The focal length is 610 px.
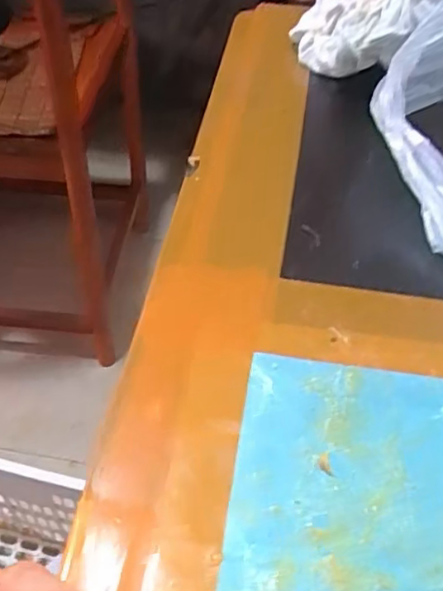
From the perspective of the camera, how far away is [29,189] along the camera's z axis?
5.094 ft

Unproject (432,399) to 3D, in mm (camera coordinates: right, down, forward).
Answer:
(74, 37, 213)

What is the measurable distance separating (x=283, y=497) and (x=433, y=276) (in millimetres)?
129

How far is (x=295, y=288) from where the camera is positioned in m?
0.250

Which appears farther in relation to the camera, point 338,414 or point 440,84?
point 440,84

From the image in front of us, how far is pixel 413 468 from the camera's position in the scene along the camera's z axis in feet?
0.640

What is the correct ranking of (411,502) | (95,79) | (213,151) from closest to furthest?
(411,502) < (213,151) < (95,79)

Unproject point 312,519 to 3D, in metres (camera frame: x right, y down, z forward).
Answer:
(0.028, 0.068, 0.179)

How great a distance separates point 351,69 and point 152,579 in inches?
11.78

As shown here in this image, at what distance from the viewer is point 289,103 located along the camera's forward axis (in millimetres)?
389

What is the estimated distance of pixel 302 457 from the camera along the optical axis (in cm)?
19.4

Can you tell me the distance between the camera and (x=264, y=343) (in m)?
0.231

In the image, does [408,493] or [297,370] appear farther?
[297,370]

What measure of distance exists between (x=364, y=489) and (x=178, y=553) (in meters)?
0.062

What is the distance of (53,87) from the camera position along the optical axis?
1.006 m

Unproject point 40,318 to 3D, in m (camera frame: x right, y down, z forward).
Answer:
(-0.352, 0.046, 1.173)

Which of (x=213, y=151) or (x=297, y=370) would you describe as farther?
(x=213, y=151)

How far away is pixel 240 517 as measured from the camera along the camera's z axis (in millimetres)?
178

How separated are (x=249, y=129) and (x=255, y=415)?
0.210 metres

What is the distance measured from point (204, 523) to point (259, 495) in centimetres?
2.0

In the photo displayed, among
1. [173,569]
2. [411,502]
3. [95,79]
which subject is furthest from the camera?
[95,79]

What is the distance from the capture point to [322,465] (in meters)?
0.192

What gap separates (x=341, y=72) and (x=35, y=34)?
973mm
